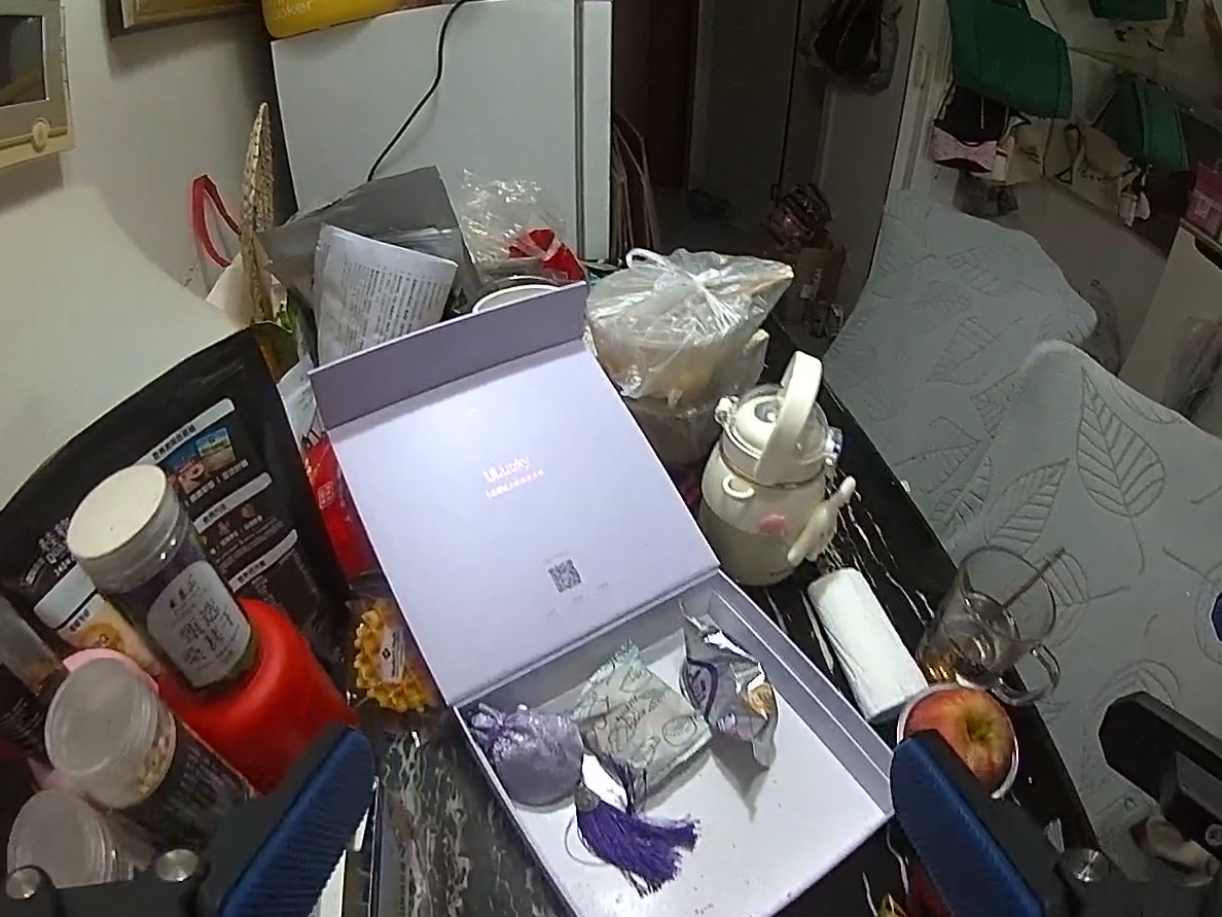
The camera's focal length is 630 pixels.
Taking the purple tasselled sachet as the fixed target, in which direction, right or left, must the cream kettle-shaped bottle at column 768, row 490 travel within the frame?
left

In the wrist camera's frame, what's the left/right, up/down and forward/back translation from the white roll at column 866, row 644 to the cream kettle-shaped bottle at column 768, row 490? (Unit: millimeters)
left 83 mm, up 115 mm and back 15 mm

Looking at the gripper camera image, is the pale patterned pouch at column 645, row 727 wider than 200 mm?
no

